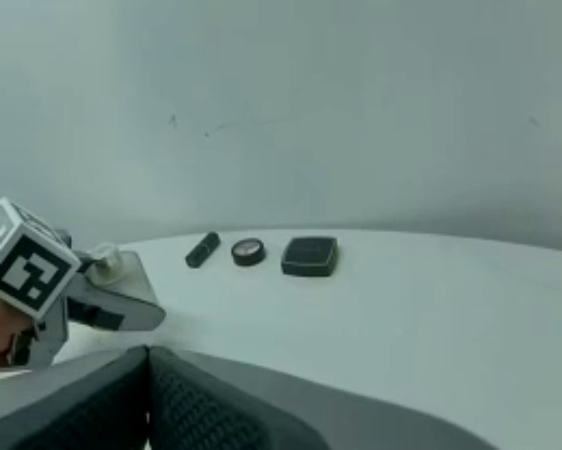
**Question:** Need depth of the spot at pixel <135, 169> from the camera. Use m.
**Answer:** 0.584

**Question:** From where the camera stands, is the spot at pixel <1, 362> or the spot at pixel <297, 254> closer?
**Answer:** spot at pixel <1, 362>

**Question:** What's the camera depth reading for the spot at pixel <24, 234> (m)?
**Answer:** 0.199

**Question:** The spot at pixel <264, 280> — depth (m)?
**Answer:** 0.453

**Question:** Depth of the spot at pixel <221, 342> from the viewer (m)?
**Answer:** 0.362

**Question:** Depth estimate for the spot at pixel <215, 126>, please. Use m.
**Answer:** 0.497

**Question:** I want to know how far the spot at pixel <135, 169> is from the spot at pixel <297, 254>. Use m.
**Answer:** 0.357

